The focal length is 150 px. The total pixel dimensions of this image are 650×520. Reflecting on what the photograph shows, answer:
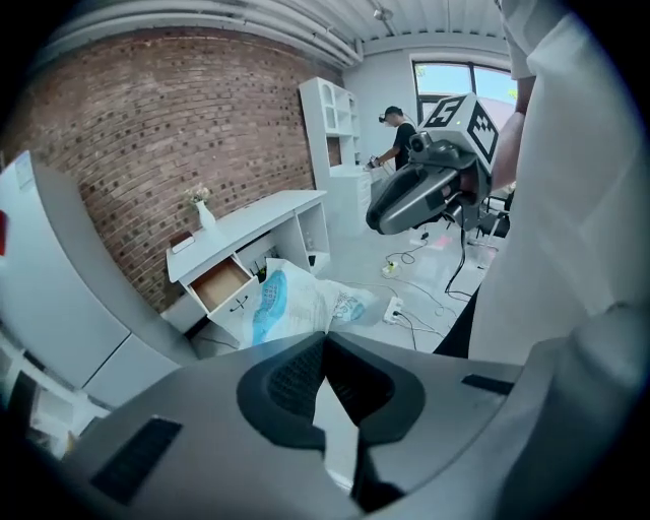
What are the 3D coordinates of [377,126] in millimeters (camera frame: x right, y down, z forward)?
(866, -2237, 2023)

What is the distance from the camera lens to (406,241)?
1.917m

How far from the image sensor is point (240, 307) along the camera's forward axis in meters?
0.777

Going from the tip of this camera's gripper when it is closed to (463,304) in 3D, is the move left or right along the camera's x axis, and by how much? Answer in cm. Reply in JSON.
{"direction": "right", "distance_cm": 122.2}

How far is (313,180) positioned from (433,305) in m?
2.116

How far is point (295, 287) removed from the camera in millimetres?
125

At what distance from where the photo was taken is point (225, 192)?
1.177m

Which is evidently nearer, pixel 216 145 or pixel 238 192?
pixel 216 145

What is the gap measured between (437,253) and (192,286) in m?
2.394

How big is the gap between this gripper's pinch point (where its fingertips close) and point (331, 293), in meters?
0.029

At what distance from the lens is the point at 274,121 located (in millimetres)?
1288

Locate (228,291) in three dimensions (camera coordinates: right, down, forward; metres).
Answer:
(-0.607, 0.203, 0.849)

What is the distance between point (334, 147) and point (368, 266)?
1957 mm

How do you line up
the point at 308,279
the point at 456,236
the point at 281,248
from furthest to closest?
the point at 456,236 > the point at 281,248 > the point at 308,279

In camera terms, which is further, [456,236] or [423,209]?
[456,236]

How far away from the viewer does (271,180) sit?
153.2 centimetres

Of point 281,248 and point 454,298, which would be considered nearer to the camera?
point 454,298

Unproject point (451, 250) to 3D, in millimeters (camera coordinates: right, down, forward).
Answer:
(1628, -117, 1659)

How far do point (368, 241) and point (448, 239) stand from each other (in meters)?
1.201

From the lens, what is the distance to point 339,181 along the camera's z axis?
180.8 centimetres

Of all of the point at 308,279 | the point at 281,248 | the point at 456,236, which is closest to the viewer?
the point at 308,279

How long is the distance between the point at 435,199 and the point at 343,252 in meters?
1.749

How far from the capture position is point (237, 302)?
74.0 cm

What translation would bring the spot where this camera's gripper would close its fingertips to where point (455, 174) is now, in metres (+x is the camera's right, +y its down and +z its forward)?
(0.120, -0.138, 0.003)

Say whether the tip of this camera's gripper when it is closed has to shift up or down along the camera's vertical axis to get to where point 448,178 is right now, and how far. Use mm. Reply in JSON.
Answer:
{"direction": "up", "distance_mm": 133}

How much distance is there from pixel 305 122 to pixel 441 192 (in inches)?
90.63

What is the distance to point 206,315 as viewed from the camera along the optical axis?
123.1cm
